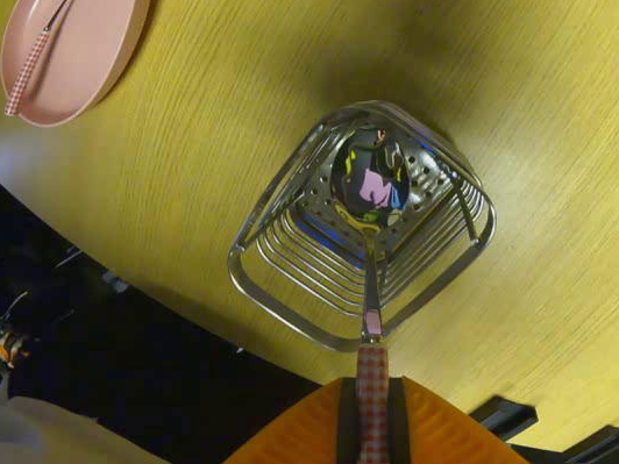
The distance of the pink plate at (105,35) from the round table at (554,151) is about 0.328 m.
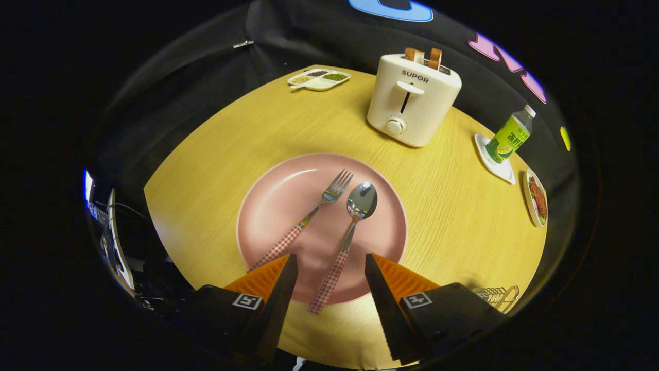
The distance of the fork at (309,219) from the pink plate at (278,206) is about 0.047 m.
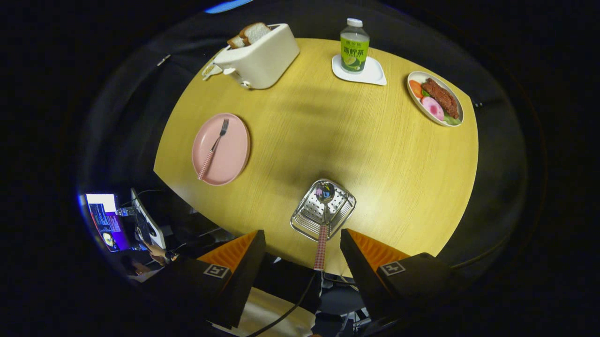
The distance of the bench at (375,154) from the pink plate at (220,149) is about 0.383 m.
